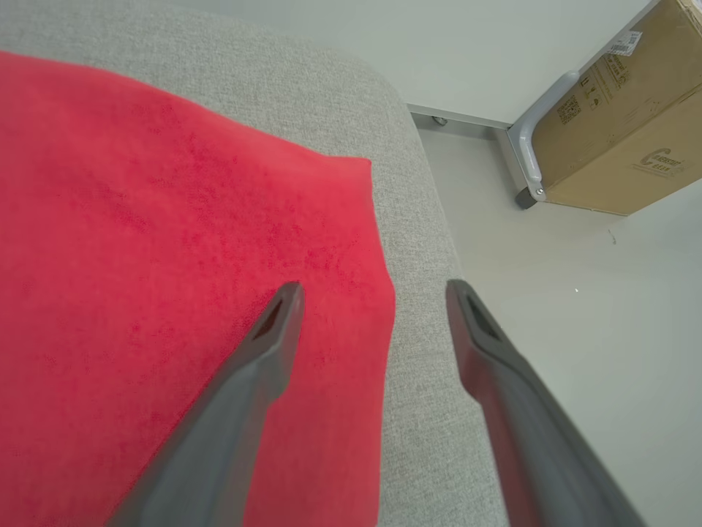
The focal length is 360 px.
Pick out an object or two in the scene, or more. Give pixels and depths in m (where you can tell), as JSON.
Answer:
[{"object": "floor", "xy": [624, 329]}, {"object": "grey cushion", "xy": [411, 219], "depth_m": 0.224}, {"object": "closed cardboard box", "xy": [659, 110], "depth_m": 0.572}, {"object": "red garment", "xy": [112, 256]}]

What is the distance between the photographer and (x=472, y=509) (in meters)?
0.17

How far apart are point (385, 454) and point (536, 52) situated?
2.242ft

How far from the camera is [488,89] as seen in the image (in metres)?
0.67

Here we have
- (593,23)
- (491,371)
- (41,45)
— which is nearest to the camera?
(491,371)

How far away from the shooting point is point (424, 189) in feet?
0.80

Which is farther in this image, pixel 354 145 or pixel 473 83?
pixel 473 83

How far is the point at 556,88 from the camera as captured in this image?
0.68 metres

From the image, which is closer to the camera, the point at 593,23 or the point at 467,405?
the point at 467,405

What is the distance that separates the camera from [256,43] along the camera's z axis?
219 mm

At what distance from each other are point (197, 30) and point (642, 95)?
737mm

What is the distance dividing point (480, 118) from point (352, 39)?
0.34 meters

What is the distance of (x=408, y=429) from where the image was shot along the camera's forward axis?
6.71 inches

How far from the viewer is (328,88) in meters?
0.23

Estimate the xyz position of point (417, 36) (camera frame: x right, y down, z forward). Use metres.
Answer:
(0.103, -0.351, 0.545)

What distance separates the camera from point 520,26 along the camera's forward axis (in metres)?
0.54

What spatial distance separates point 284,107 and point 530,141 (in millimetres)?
744

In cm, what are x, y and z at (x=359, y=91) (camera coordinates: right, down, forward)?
(0.6, -11.9, 24.6)
